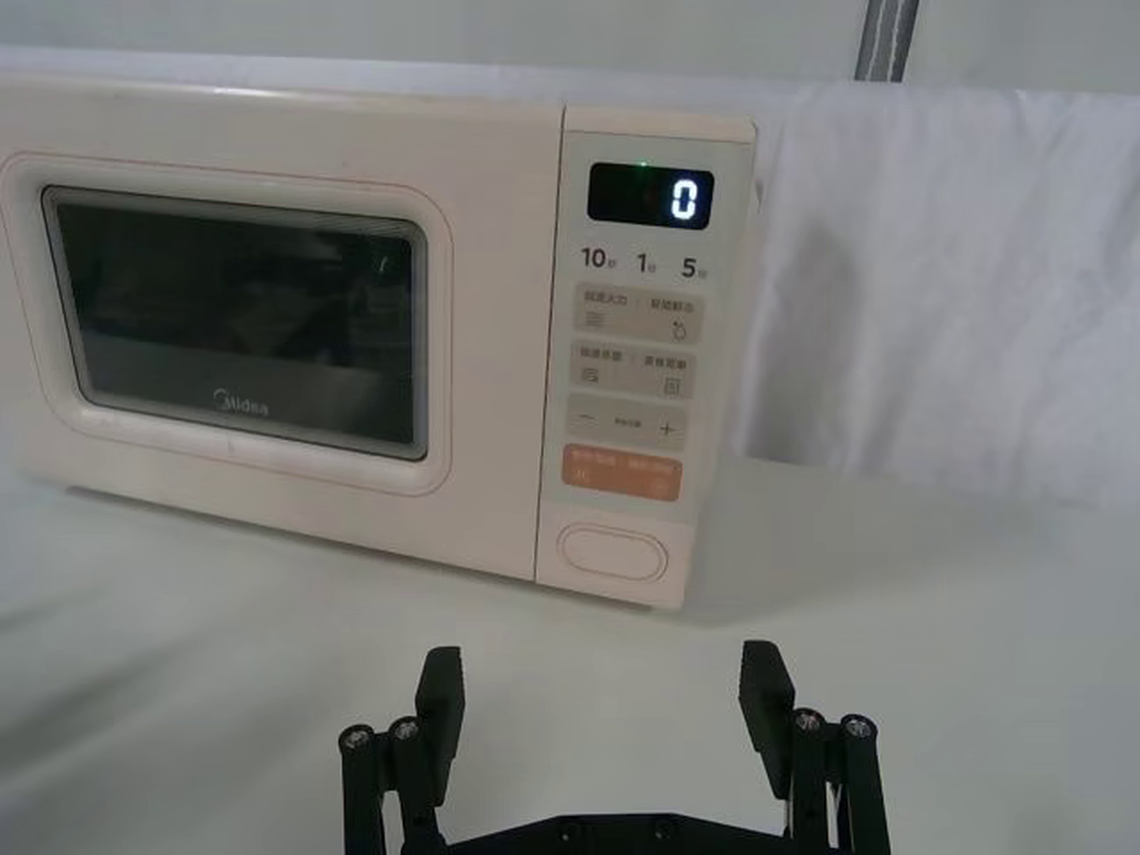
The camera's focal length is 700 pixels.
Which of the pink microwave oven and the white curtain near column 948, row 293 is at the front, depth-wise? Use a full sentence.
When the pink microwave oven and the white curtain near column 948, row 293 are compared by distance to the camera, the closer is the pink microwave oven.
